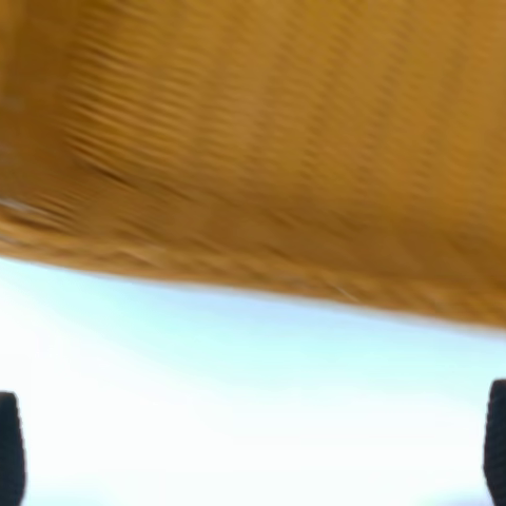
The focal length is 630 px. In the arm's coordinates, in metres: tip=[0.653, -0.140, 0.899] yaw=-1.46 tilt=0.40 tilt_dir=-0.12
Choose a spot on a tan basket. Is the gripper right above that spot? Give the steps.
Tan basket: at (296, 170)
Where the gripper would land: (205, 325)
Offset right in the image ≈ 0.040 m
Offset up in the image ≈ 0.068 m
Image right, in the arm's axes = (cos(yaw), sin(yaw)) = (cos(-1.46), sin(-1.46)) = (0.111, -0.994)
Image up, in the arm's axes = (-sin(yaw), cos(yaw)) = (0.994, 0.111)
Move = offset right × image right + offset up × image up = 0.040 × (0.111, -0.994) + 0.068 × (0.994, 0.111) = (0.072, -0.032) m
New position = tip + move = (0.653, -0.140) + (0.072, -0.032) = (0.725, -0.172) m
Length of the move = √(0.072² + (-0.032)²) = 0.079 m
Lined up (within 0.02 m)? 0.079 ≥ 0.02, so no
